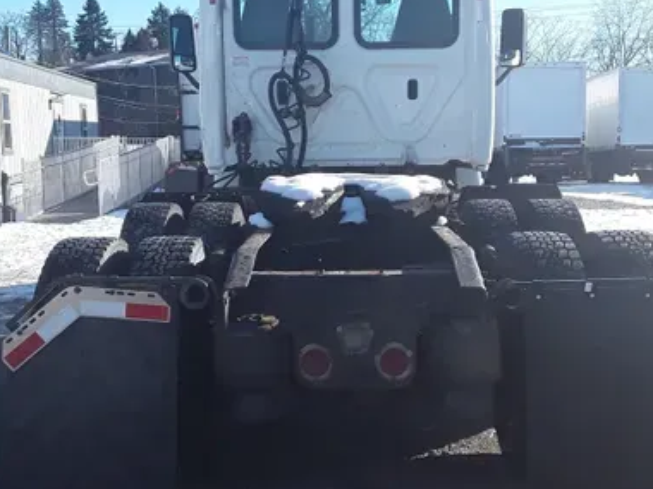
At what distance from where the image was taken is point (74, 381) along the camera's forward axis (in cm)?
379

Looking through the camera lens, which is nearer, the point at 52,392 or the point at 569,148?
the point at 52,392

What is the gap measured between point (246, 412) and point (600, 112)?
105 ft

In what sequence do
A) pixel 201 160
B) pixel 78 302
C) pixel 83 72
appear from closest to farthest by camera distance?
pixel 78 302
pixel 201 160
pixel 83 72

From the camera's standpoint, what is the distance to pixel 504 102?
29.0 m

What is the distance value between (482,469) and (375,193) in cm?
163

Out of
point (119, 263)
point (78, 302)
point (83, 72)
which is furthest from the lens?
point (83, 72)

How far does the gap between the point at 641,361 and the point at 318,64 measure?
11.9 ft

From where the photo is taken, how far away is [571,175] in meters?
33.8

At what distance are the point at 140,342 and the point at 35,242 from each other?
506 inches

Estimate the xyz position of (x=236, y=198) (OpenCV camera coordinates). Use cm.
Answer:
(-58, -30, 595)

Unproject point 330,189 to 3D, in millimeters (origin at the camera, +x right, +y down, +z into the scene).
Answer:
(25, -313, 5227)

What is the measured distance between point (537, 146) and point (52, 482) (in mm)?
27271

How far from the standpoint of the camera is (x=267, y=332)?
12.9 feet

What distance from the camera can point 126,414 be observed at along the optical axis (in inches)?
150

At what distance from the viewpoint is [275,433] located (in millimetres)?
5547

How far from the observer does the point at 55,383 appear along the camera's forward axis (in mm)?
3795

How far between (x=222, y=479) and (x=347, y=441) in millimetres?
849

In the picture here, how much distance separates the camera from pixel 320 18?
6.67 metres

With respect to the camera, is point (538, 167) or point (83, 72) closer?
point (538, 167)

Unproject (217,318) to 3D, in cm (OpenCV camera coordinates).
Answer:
(-47, 32, 394)

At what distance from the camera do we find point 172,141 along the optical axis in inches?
1164

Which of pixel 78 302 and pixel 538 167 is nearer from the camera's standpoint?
pixel 78 302
